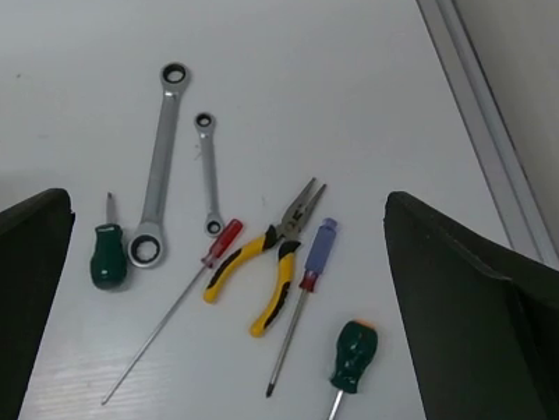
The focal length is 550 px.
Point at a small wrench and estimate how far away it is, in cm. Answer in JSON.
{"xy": [207, 168], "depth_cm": 57.3}
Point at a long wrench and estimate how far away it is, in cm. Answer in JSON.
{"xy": [161, 158], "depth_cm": 57.6}
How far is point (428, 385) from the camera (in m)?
0.113
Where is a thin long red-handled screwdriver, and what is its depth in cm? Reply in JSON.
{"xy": [167, 316], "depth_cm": 50.8}
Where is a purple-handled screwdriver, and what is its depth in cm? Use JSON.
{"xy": [301, 297], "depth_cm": 51.4}
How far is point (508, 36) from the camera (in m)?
0.625
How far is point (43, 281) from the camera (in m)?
0.130
